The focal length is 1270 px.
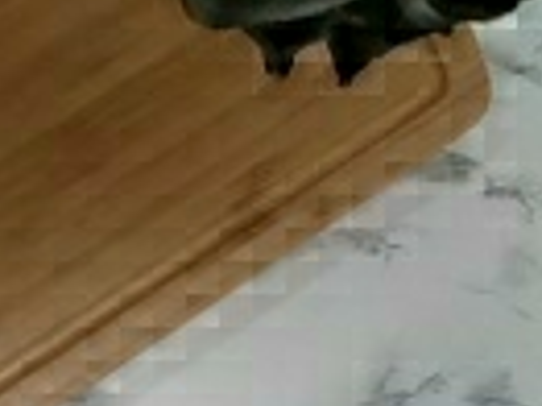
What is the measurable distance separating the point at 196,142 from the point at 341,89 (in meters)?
0.056

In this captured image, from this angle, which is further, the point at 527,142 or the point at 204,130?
the point at 527,142

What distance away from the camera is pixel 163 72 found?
45.7 cm

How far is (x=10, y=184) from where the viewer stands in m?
0.439

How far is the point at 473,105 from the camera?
478mm

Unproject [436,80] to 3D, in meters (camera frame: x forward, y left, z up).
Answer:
(0.476, -0.059, 0.044)

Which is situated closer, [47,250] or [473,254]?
[47,250]

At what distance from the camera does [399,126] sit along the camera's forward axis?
0.472 m

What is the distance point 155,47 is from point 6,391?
13.3 centimetres

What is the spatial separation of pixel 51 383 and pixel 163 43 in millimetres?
127

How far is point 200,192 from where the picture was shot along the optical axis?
45.2cm

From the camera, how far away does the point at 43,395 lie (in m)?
0.433

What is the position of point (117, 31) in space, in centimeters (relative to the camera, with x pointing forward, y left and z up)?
(45.7, 5.5, 6.1)

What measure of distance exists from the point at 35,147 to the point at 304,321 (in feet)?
0.378

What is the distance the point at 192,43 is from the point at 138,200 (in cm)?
6.1

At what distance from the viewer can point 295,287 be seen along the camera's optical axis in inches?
18.35

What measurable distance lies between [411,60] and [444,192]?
50mm

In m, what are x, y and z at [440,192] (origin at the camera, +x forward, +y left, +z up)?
(0.484, -0.061, 0.003)

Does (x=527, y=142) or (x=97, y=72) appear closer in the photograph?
(x=97, y=72)

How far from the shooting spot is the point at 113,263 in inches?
17.39

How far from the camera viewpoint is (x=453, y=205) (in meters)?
0.484
